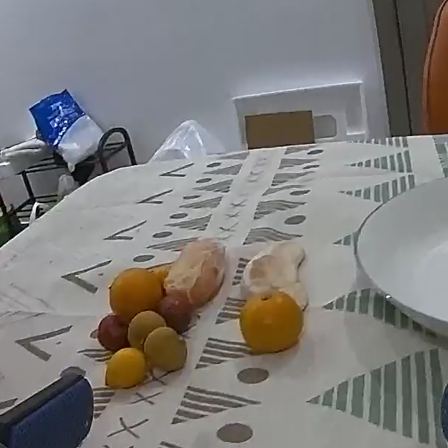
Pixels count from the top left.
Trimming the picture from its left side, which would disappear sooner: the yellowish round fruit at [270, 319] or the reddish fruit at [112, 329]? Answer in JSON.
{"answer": "the reddish fruit"}
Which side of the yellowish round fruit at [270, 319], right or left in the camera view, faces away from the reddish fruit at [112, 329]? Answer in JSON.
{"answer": "right"}
